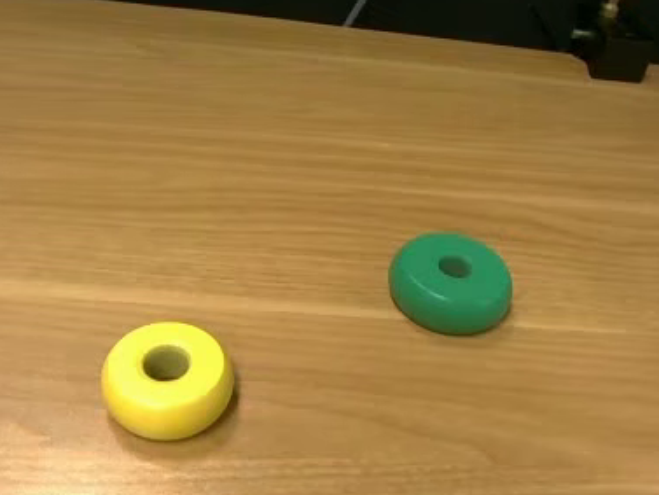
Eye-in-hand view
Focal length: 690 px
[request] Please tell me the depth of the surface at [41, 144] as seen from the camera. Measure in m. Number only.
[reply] 0.393
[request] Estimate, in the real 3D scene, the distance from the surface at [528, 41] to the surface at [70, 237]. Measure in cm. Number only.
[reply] 52.1
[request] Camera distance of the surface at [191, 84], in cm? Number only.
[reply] 47.4
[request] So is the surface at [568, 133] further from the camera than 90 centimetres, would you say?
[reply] No.
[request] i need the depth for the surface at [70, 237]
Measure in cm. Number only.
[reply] 33.1
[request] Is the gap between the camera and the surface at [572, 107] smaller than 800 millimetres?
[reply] Yes.
